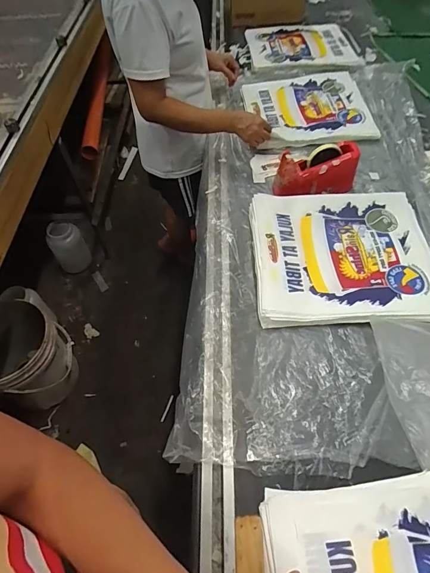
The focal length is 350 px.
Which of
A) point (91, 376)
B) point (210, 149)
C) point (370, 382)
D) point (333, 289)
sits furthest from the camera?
point (91, 376)

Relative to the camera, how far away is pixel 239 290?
73.5 cm

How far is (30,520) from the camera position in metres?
0.329

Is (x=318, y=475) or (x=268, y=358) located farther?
(x=268, y=358)

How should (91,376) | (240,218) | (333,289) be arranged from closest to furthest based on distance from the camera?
(333,289) < (240,218) < (91,376)

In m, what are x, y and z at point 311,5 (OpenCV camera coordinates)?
(0.398, -1.155, 1.437)

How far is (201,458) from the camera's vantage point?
21.71 inches

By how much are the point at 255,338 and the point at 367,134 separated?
712mm

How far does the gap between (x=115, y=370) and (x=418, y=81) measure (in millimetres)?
1544

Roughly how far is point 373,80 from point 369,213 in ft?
1.877

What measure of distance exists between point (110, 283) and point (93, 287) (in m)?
0.085

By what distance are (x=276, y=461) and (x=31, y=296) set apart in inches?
51.17

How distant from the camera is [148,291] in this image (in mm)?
1700

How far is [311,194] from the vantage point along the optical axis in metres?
0.855

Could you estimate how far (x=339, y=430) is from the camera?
582mm

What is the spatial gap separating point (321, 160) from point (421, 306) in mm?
395

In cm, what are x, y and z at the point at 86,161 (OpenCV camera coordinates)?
(-65.0, -62.9, 176.1)

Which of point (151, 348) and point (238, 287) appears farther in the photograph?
point (151, 348)

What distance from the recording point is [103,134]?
2.130 metres

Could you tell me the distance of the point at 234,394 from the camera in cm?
60.9

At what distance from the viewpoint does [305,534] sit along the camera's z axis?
0.488 metres

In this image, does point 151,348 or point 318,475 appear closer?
point 318,475

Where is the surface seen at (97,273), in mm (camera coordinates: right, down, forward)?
(-593, -68, 1771)
